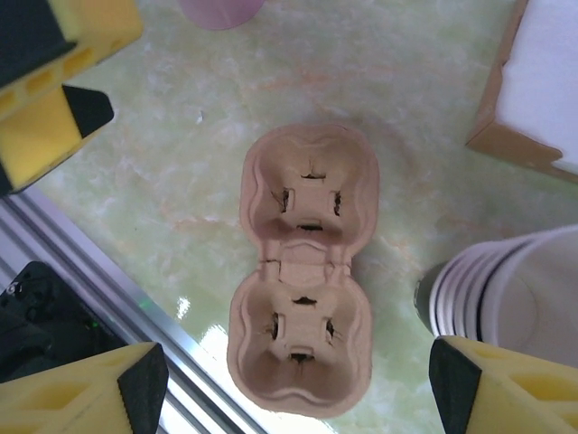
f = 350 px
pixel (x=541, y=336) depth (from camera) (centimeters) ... 22.4
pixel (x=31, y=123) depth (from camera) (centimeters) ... 17.3
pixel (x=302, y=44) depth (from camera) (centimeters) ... 37.9
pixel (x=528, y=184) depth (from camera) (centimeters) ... 33.1
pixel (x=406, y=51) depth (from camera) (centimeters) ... 36.4
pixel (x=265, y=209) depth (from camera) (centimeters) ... 28.8
